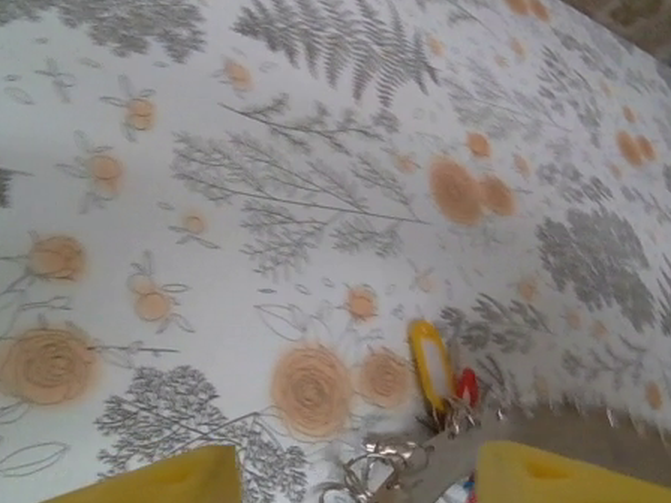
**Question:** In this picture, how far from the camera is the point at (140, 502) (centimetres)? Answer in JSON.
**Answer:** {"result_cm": 7.2}

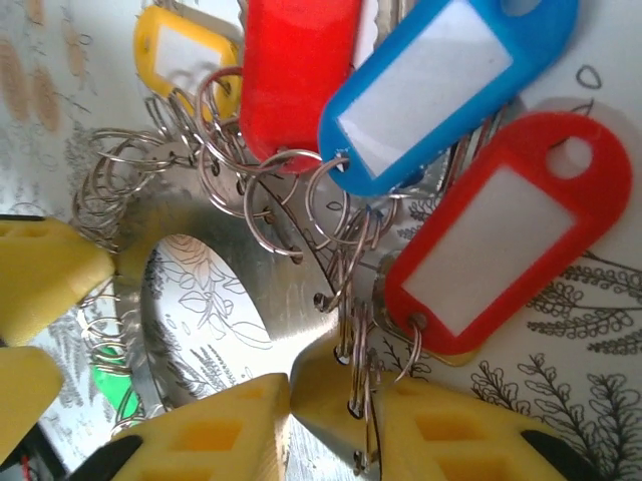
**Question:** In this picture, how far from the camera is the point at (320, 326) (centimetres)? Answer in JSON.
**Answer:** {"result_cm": 10.1}

